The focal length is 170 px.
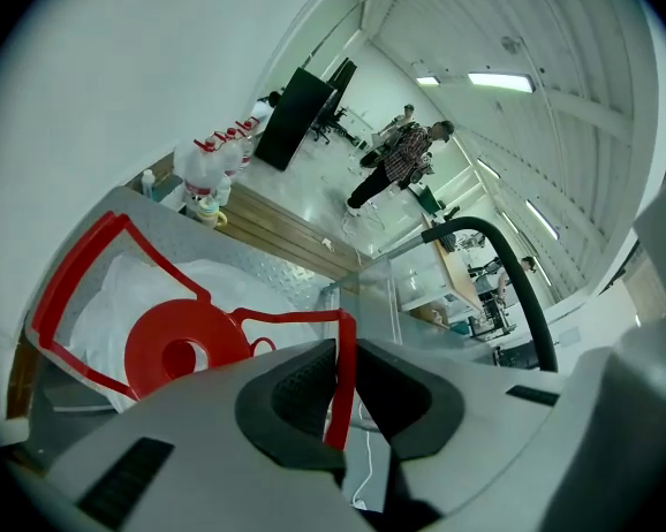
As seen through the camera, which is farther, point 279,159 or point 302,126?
point 279,159

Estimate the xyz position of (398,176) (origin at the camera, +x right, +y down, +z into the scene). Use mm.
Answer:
(733, -1014, 1753)

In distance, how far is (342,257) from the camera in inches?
61.16

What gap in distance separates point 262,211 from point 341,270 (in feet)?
2.562

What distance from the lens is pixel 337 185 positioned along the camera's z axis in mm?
2435

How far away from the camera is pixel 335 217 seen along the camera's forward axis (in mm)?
2003

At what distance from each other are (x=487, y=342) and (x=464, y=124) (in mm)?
5101

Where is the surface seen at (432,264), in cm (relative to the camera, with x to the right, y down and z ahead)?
(156.2, -1.7, 249.1)

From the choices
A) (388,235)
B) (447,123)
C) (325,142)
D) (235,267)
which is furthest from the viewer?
(325,142)

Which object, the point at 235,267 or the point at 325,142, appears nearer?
the point at 235,267

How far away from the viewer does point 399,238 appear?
208.0 centimetres

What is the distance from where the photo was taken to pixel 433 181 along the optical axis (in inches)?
183.78

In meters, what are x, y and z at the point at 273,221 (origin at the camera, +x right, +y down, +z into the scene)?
(-0.450, -0.332, 1.261)

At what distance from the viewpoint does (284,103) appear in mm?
1222

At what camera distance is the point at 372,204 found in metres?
2.891

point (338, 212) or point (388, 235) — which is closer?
point (338, 212)

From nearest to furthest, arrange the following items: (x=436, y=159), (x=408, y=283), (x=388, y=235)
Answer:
(x=408, y=283), (x=388, y=235), (x=436, y=159)

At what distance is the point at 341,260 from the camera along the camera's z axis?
151.3cm

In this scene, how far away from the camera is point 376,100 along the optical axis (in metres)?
3.331

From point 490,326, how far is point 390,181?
9.528 feet

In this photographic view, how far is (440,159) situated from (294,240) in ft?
17.722

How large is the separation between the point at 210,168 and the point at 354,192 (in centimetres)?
171.9

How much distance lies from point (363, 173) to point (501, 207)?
193.93 inches
